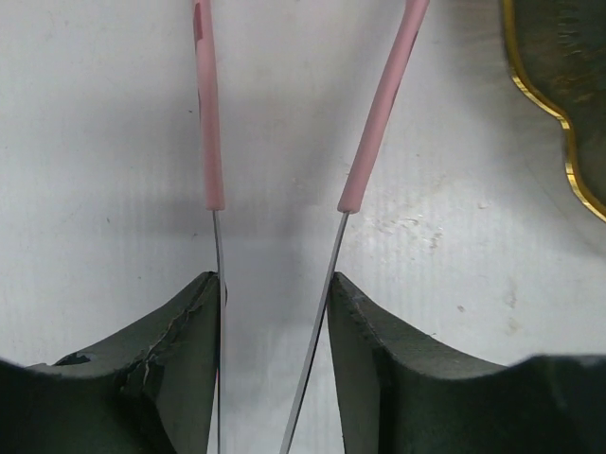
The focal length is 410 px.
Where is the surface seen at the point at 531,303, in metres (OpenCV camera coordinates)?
(0.100, 0.034, 0.185)

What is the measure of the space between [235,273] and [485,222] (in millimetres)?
111

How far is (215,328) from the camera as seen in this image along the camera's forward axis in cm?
12.7

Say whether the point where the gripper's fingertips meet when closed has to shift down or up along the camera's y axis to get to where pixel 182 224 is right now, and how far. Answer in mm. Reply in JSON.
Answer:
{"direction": "up", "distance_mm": 21}

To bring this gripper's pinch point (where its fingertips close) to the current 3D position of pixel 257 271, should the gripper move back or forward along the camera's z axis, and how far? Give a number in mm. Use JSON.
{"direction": "forward", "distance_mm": 31}

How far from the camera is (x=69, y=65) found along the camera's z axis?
171 mm

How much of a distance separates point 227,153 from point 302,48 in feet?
0.178

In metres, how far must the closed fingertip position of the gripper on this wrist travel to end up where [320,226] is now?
0.041

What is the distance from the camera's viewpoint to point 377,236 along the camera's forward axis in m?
0.181

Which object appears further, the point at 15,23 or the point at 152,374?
the point at 15,23

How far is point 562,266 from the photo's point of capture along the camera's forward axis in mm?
185

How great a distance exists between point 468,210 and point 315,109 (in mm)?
79

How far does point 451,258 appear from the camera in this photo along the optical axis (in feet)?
0.599

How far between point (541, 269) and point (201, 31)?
17.8 cm

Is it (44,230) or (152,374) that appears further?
(44,230)

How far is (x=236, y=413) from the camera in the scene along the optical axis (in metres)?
0.184

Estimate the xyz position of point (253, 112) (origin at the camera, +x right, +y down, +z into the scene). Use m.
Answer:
(-0.021, -0.049, 0.175)

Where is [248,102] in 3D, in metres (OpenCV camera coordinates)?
(-0.023, -0.053, 0.175)

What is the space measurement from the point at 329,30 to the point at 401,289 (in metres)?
0.115

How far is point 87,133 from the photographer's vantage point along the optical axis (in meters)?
0.173

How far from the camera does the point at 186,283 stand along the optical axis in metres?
0.179

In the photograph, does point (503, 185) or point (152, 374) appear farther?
point (503, 185)

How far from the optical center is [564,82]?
5.94 inches

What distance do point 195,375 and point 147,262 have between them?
95 millimetres

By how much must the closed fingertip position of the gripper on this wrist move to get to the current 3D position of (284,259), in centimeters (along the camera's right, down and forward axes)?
(0.2, -0.5, 3.1)
